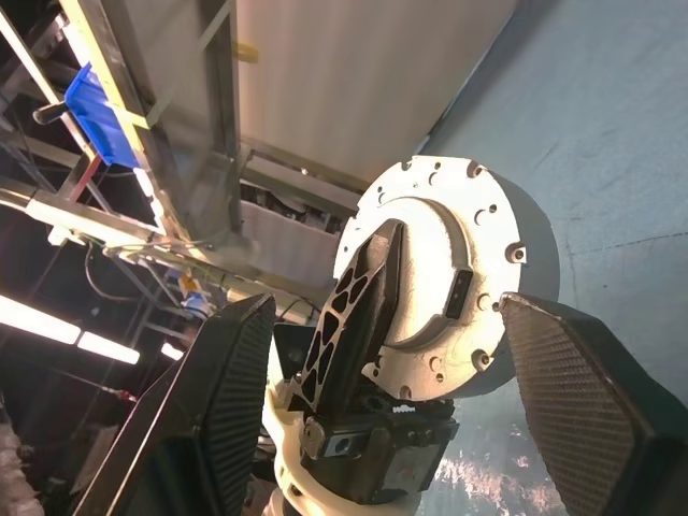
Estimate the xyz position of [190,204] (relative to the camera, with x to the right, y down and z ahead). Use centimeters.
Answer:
(-28.8, -10.5, 80.9)

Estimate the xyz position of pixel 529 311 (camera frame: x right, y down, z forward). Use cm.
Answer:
(4.1, 1.1, 9.1)

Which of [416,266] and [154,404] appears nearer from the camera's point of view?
[154,404]

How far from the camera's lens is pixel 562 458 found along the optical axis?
0.078 m

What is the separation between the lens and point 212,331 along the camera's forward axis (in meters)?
0.078

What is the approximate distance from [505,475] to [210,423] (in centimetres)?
23.3

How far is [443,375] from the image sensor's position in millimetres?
123

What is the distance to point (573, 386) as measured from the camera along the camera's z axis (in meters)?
0.075

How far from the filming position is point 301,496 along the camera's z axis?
0.465 feet

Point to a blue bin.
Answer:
[97,109]

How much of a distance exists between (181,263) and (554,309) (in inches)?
36.74

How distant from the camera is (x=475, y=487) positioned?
263 millimetres

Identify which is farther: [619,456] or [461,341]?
[461,341]

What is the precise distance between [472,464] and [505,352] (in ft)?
0.666

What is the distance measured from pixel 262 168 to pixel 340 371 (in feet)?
3.022

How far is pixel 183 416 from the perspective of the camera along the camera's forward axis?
61 millimetres

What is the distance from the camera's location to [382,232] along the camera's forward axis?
0.450 ft

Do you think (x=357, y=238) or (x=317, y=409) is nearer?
(x=317, y=409)
